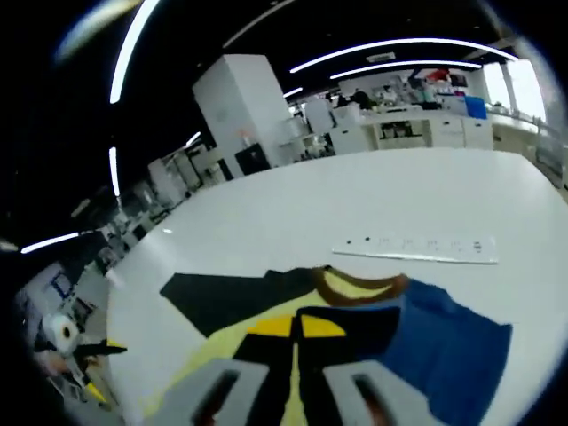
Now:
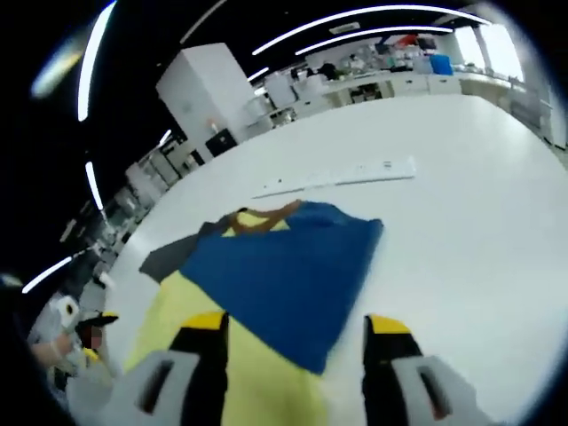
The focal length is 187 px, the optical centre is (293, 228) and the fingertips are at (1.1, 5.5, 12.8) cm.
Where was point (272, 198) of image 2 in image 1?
[361, 260]
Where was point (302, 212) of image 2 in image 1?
[414, 293]
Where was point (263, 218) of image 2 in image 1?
[364, 289]
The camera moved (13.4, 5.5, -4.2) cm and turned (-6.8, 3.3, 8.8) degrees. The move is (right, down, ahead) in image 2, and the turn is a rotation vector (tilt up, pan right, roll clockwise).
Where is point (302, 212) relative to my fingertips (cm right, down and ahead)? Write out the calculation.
Match in image 1: (414, 293)
Lens distortion: too large to triangulate
Depth by eye ≈ 24.0 cm
Right of the camera = (x − centre x) × depth / focal length = (302 − 293) × 24.0 / 187 = 1.2 cm
Down from the camera = (y − centre y) × depth / focal length = (212 − 228) × 24.0 / 187 = -2.1 cm
From the fingertips = (right, down, depth) − fingertips = (1.2, -2.1, 24.0) − (1.1, 5.5, 12.8) = (0.1, -7.6, 11.2) cm
If I closed now, would that point be between the fingertips? no
